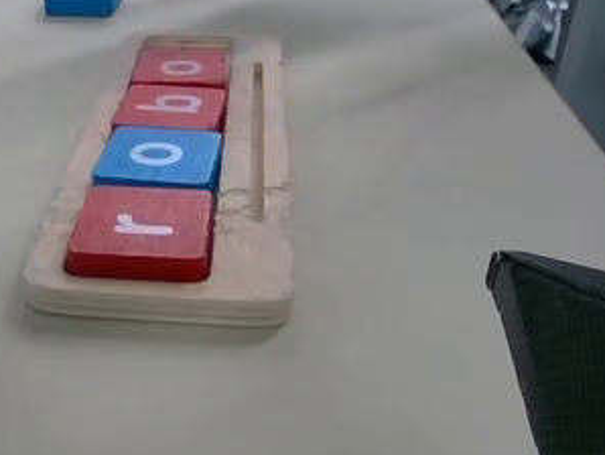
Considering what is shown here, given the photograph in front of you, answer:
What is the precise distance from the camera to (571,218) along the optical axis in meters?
0.216

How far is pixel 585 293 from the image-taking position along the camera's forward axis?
0.087m

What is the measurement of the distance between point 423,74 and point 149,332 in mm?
169

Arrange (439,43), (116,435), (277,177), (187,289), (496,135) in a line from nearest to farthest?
1. (116,435)
2. (187,289)
3. (277,177)
4. (496,135)
5. (439,43)

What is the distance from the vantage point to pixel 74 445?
13.4 centimetres

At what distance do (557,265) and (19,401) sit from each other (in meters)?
0.096

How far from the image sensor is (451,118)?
0.866 ft

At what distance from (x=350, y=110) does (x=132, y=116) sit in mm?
74

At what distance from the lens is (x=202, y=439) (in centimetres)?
13.9

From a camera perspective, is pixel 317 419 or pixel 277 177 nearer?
pixel 317 419

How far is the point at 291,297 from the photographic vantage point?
0.168 meters

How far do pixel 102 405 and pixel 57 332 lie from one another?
0.024 metres

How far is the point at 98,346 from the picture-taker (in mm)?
158

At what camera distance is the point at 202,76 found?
257 mm

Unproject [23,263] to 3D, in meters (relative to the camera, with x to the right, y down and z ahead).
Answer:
(-0.065, 0.008, 0.179)

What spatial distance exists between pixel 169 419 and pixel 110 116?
125mm

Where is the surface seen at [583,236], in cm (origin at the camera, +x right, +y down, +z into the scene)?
(6.7, 0.2, 20.9)

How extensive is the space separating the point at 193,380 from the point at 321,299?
0.123 feet

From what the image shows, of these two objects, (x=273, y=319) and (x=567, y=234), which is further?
(x=567, y=234)

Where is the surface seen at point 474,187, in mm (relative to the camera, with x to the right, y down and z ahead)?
(45, -11, 226)

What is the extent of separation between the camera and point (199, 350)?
0.160m

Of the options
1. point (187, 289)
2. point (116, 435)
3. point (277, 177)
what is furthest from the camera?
point (277, 177)

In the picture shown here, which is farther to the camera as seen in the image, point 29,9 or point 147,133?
point 29,9
